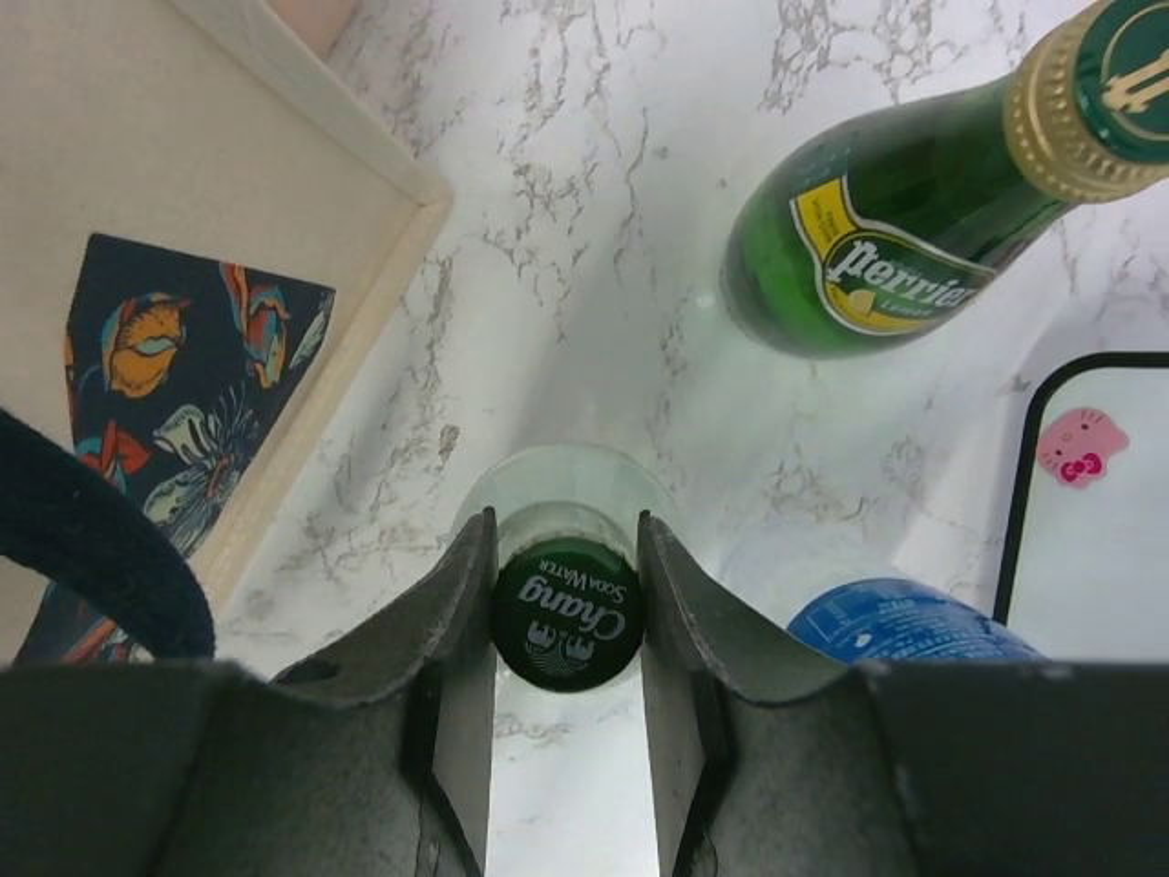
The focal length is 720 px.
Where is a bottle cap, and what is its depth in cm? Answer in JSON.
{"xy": [567, 598], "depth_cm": 12.2}
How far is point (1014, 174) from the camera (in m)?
0.12
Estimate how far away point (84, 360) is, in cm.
14.0
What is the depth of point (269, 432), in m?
0.27
